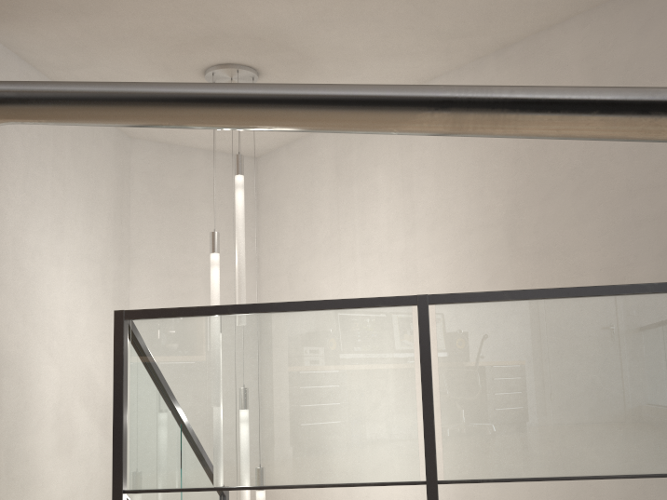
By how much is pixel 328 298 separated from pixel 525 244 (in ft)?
6.85

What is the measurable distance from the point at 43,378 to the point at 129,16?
2.34m

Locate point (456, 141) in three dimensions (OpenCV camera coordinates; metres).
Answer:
(0.84, -0.75, 5.62)

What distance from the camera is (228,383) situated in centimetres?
412

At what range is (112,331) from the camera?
6.45 m

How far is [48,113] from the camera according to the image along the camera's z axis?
0.84 ft

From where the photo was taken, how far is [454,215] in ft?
18.3

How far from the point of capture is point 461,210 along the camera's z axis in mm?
5529

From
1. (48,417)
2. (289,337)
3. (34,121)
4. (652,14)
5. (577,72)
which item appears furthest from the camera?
(48,417)

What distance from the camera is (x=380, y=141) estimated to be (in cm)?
628

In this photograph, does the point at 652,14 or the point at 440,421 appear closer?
the point at 652,14

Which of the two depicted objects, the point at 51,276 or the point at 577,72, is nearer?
the point at 577,72

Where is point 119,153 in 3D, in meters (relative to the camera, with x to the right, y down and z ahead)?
(-1.73, -0.79, 6.79)

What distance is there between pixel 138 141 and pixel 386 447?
4103 millimetres

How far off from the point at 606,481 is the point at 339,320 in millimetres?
1781

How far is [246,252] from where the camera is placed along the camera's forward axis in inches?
297

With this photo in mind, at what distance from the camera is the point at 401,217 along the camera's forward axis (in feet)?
19.8

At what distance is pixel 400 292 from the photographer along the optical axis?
19.6 ft

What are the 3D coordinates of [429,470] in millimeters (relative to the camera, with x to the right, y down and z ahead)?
(455, 1040, 3880)

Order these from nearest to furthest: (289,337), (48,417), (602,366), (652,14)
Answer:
1. (602,366)
2. (289,337)
3. (652,14)
4. (48,417)

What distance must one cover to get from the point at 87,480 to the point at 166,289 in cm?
174

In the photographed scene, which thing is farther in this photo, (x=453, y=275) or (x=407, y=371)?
(x=453, y=275)

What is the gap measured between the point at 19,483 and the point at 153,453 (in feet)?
4.55
